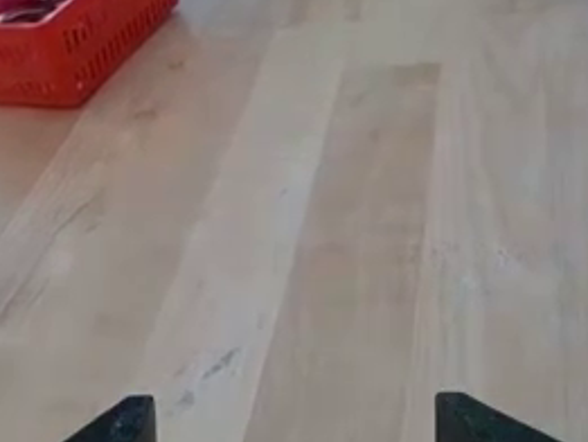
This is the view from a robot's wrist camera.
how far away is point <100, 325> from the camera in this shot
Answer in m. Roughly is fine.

0.27 meters

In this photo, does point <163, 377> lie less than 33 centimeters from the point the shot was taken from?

yes

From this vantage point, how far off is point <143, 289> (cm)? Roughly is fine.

28 centimeters

